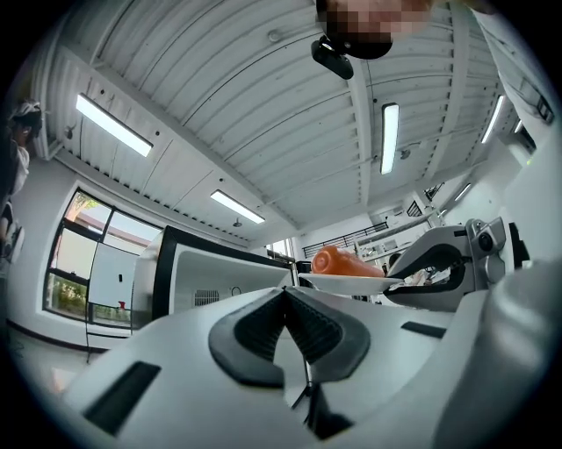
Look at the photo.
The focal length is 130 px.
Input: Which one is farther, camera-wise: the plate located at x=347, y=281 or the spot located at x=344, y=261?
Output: The spot located at x=344, y=261.
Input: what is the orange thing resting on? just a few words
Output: a white plate
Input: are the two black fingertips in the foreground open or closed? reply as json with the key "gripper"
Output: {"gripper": "closed"}
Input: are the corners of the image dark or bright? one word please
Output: dark
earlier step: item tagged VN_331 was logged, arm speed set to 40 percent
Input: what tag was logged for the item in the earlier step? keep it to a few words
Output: VN_331
